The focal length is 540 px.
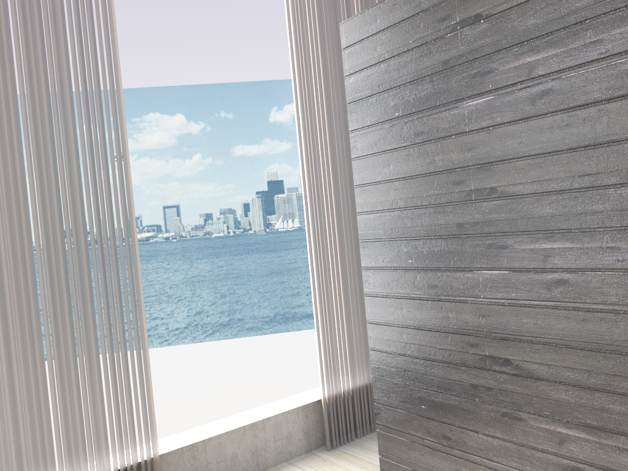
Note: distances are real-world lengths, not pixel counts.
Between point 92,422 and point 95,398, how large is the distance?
97 mm

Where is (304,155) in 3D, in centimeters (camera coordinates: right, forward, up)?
(-5, 297, 44)

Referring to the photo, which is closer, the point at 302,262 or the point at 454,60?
the point at 454,60

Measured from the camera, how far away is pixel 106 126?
30334 mm

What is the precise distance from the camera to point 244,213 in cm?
3141

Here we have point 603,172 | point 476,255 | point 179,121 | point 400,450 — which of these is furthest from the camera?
point 179,121

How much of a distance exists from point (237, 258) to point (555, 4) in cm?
3019

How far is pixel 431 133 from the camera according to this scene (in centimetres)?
214

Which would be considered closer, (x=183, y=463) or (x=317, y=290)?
(x=183, y=463)

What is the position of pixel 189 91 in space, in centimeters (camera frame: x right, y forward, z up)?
(-710, 3093, 821)

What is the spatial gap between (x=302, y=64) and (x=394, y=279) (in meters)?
1.32

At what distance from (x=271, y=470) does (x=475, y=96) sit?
2.05 m

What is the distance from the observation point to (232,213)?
103 feet

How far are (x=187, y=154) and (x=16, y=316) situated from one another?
29946 mm

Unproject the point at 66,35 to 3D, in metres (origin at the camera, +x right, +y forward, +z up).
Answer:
(-1.02, 2.25, 0.83)

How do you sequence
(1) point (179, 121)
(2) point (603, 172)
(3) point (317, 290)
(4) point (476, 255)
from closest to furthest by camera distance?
(2) point (603, 172)
(4) point (476, 255)
(3) point (317, 290)
(1) point (179, 121)

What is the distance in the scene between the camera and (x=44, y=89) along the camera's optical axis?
84.6 inches

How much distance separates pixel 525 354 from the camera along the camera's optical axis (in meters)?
1.90

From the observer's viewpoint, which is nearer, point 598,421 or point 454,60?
point 598,421

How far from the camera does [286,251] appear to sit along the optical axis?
104 ft

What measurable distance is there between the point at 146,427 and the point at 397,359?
1130 millimetres

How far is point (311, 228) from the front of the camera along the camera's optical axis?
2982 millimetres

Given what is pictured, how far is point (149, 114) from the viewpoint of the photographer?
30.7 metres
